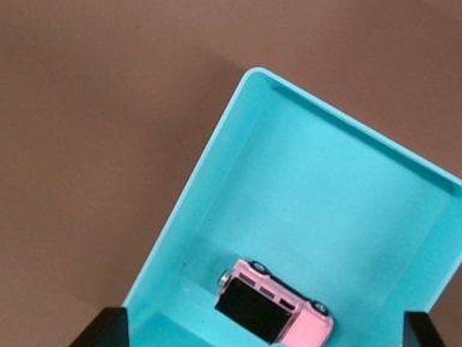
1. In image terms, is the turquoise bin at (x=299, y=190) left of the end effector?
No.
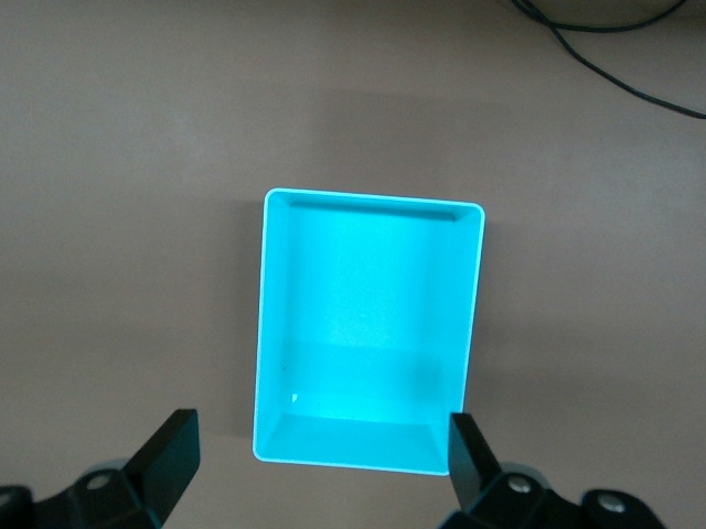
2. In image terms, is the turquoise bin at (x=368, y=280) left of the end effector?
No.
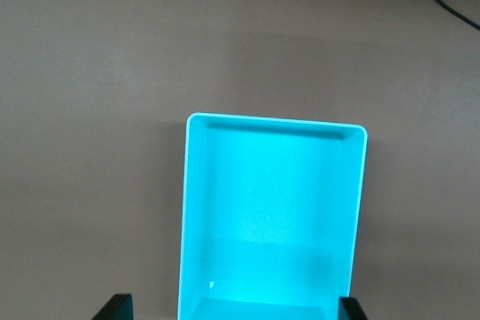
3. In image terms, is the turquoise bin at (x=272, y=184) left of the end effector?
No.
